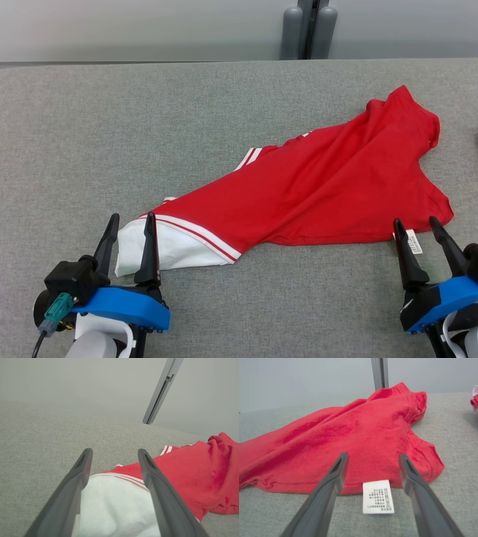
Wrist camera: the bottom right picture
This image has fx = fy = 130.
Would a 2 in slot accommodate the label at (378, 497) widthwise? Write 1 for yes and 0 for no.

1

